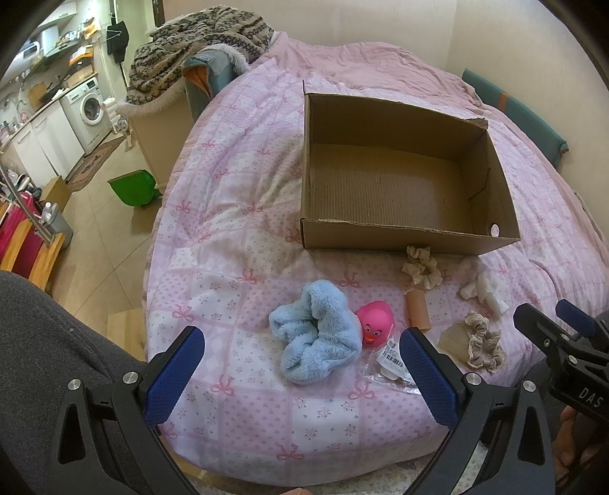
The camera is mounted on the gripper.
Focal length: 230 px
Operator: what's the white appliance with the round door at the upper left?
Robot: a washing machine
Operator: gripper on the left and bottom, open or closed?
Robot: open
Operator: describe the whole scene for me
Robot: A wide-angle view over a bed or padded surface covered in pink patterned fabric, with an open cardboard box and a few small items in front of it. Black gripper fingers with blue pads reach in from the bottom and right. A tiled kitchen area with a washing machine is visible at the upper left.
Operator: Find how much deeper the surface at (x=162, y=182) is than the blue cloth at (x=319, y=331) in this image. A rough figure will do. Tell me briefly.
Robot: It's 70 cm farther away.
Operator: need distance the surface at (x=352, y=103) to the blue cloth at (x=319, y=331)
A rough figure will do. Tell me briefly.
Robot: Around 28 cm.
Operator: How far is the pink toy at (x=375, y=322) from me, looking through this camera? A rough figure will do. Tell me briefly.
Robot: The depth is 21 cm.
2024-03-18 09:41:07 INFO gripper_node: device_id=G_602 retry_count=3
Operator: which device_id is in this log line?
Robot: G_602
